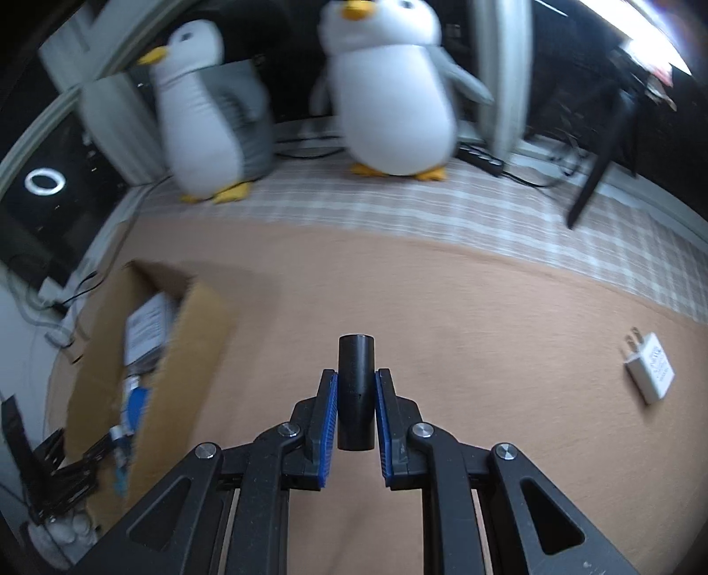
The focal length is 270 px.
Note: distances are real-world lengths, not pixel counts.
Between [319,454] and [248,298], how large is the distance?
0.666ft

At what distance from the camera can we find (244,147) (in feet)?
0.944

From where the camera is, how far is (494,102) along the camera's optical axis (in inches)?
7.93

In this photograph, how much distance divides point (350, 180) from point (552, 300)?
0.797 feet

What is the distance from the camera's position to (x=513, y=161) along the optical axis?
252 mm

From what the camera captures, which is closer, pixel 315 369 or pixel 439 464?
pixel 439 464

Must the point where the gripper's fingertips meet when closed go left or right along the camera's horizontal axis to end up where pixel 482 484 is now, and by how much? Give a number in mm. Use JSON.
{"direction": "right", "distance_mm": 36}

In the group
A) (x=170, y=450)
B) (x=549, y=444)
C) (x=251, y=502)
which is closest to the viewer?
(x=251, y=502)

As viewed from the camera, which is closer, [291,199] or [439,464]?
[439,464]

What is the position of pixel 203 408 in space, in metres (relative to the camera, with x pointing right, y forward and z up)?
(-0.133, 0.201, -0.089)

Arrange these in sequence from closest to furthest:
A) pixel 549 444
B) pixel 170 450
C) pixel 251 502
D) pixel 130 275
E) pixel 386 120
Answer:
pixel 251 502
pixel 549 444
pixel 170 450
pixel 386 120
pixel 130 275

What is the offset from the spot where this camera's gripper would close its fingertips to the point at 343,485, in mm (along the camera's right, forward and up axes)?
(-9, 27, -84)

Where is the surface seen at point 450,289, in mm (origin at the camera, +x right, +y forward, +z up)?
(74, 203, 13)

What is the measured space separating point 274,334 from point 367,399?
0.133 meters

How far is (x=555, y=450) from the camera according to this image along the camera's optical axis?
0.131m

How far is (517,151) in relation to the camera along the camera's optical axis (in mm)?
252

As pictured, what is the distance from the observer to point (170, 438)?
16.3cm

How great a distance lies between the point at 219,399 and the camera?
20.3 centimetres

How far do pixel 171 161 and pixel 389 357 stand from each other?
403mm

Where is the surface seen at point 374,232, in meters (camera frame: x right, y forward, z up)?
(0.017, 0.244, 0.068)

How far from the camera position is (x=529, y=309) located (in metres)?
0.180

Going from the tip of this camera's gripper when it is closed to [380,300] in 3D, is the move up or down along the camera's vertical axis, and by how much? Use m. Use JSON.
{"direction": "up", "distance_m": 0.041}

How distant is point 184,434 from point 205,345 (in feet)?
0.269

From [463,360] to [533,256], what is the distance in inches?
4.61

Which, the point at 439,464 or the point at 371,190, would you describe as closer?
the point at 439,464

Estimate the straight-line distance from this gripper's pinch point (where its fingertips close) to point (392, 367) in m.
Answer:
0.063

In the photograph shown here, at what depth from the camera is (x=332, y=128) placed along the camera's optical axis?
0.333 metres
